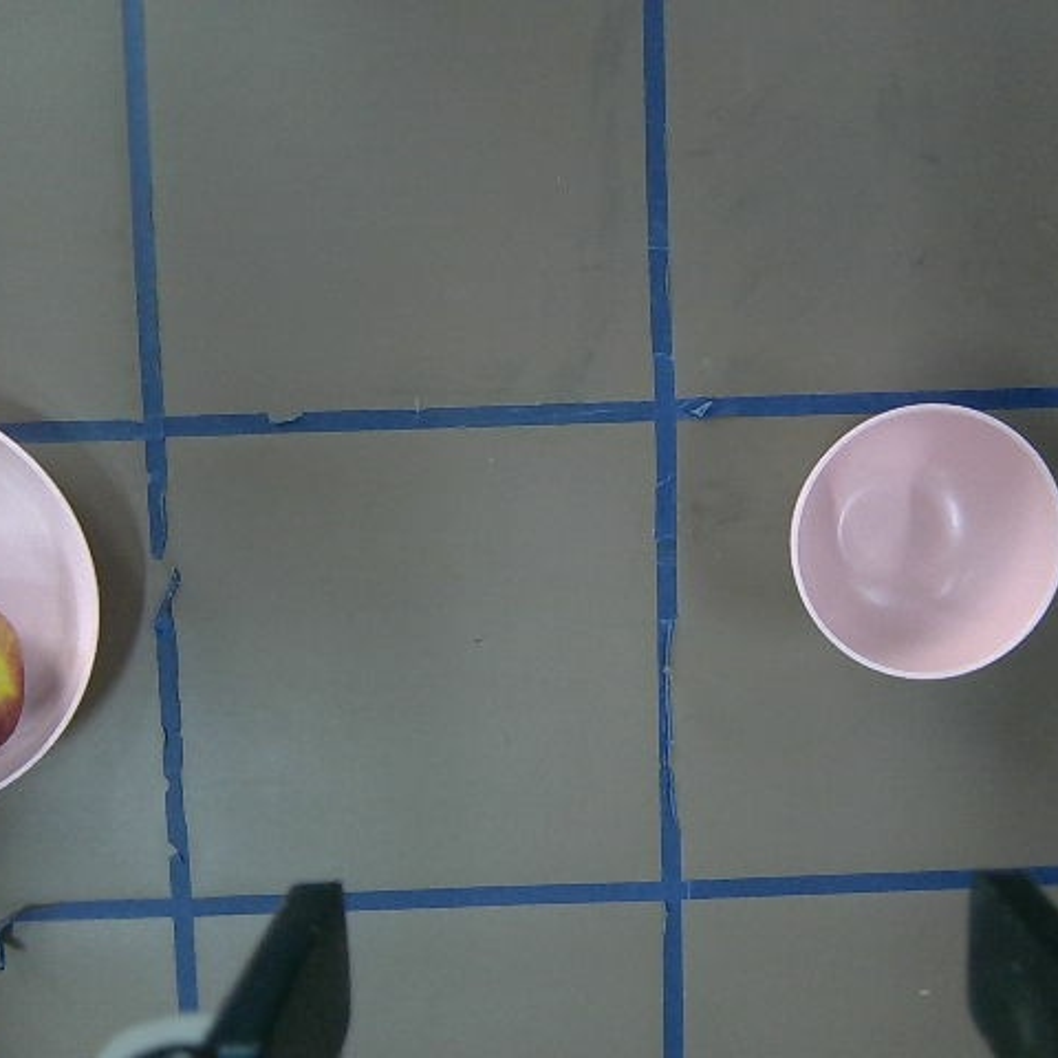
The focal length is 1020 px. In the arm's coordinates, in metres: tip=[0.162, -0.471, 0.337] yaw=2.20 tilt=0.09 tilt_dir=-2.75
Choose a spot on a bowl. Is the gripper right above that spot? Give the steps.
Bowl: pixel (931, 512)
Going straight down, the gripper lands at: (593, 638)
Offset right in the image ~ 0.162 m
Offset up in the image ~ 0.056 m
Image right, in the arm's axes = (cos(yaw), sin(yaw)) = (cos(2.20), sin(2.20)) = (-0.589, 0.808)
Image up, in the arm's axes = (-sin(yaw), cos(yaw)) = (-0.808, -0.589)
Move = offset right * image right + offset up * image up = 0.162 * (-0.589, 0.808) + 0.056 * (-0.808, -0.589) = (-0.141, 0.098) m
New position = tip + move = (0.162, -0.471) + (-0.141, 0.098) = (0.021, -0.373) m
Length of the move = sqrt((-0.141)**2 + 0.098**2) = 0.172 m
Lined up (within 0.02 m)? 0.172 >= 0.02, so no
